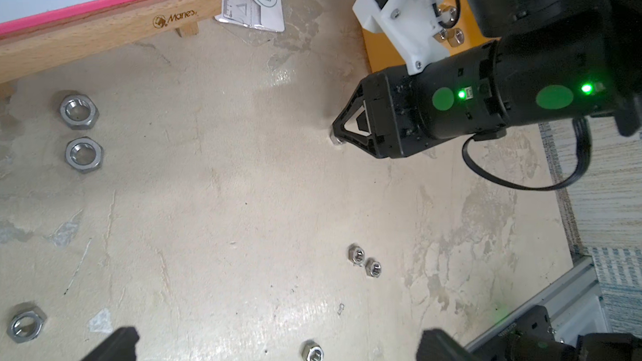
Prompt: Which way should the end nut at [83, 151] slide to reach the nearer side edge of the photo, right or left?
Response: Left.

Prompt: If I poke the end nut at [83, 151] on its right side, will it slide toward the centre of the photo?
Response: No.

